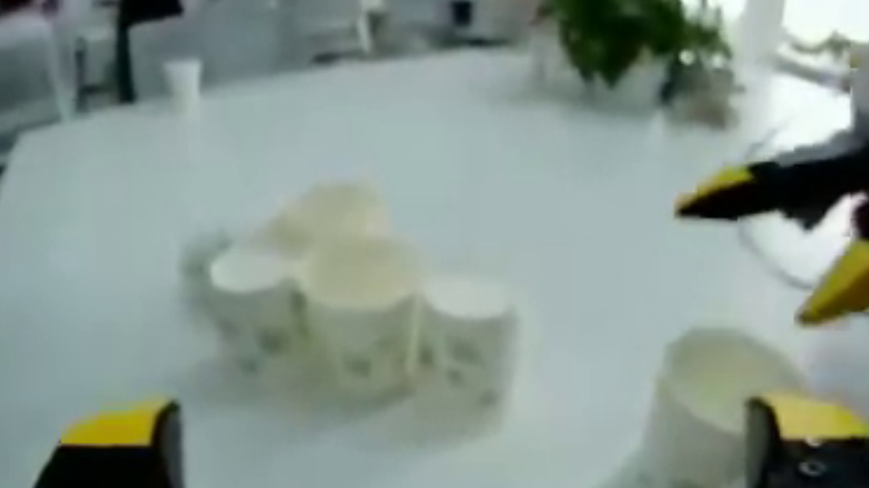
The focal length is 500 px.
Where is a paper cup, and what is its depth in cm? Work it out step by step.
Position in the image: (360, 285)
Opposite edges: (306, 316), (414, 316)
Size in pixels = 414 − 306 = 108 px
Physical size ≈ 6.0 cm
Distance from the camera = focal length × physical size / size in pixels = 500 × 6.0 / 108 = 27.8 cm
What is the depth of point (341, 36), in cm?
300.1
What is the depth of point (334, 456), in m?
0.251
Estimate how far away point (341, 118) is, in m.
0.813
